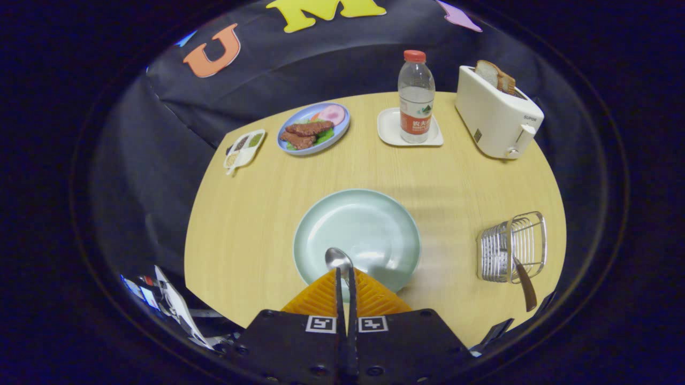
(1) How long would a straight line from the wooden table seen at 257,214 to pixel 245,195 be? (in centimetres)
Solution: 9
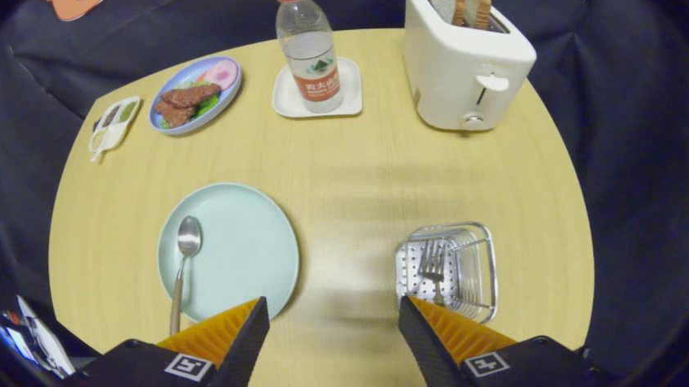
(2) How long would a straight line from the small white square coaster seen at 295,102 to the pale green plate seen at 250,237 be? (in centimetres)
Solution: 25
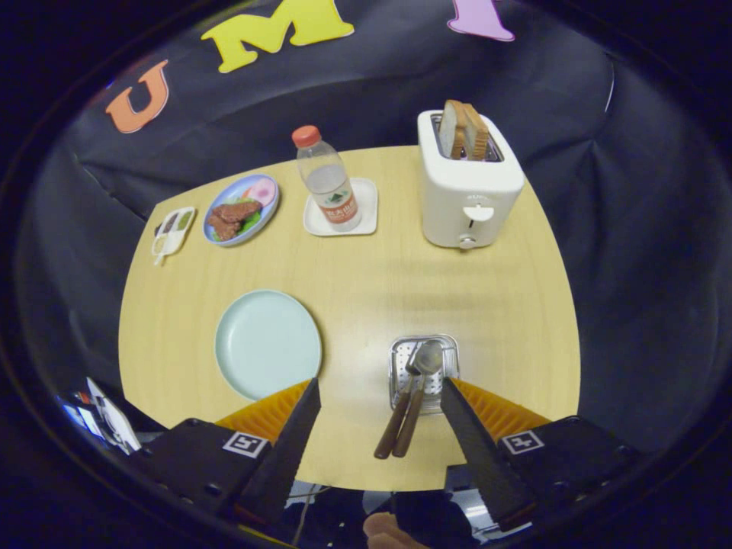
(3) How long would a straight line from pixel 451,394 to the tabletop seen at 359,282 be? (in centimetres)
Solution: 30
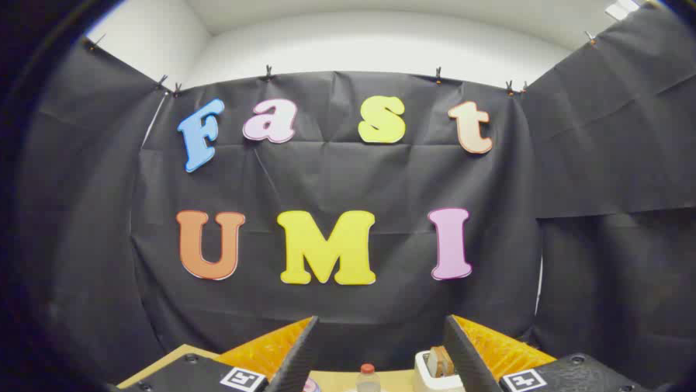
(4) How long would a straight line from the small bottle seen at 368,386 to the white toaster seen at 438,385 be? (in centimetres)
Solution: 16
